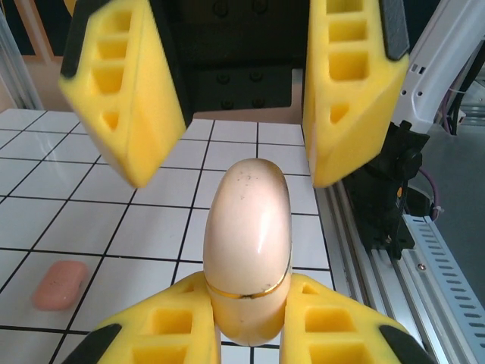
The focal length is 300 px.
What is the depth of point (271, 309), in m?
0.072
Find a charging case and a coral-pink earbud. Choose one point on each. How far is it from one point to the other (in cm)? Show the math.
Charging case: at (249, 228), depth ≈ 6.9 cm
Coral-pink earbud: at (61, 284), depth ≈ 33.9 cm
Offset across the image ≈ 23.2 cm
Depth offset = 33.9 - 6.9 = 27.0 cm
Distance = sqrt(offset across the image^2 + depth offset^2) = sqrt(23.2^2 + 27.0^2) = 35.6 cm
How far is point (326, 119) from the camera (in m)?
0.077
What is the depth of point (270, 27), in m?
0.126
